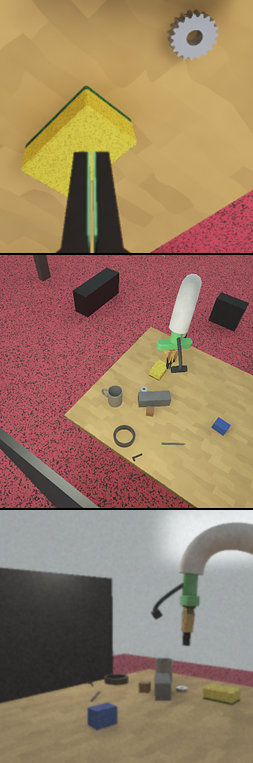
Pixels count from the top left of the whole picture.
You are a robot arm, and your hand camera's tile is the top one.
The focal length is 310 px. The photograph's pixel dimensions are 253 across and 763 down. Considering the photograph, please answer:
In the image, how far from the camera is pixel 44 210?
1.282ft

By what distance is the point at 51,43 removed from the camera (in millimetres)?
266

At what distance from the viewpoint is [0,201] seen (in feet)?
1.221

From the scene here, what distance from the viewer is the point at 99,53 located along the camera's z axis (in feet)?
0.911

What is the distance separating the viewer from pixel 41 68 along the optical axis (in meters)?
0.278

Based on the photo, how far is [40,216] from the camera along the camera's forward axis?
1.302 feet

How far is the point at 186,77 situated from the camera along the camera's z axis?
0.305 m

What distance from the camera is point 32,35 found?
0.259m
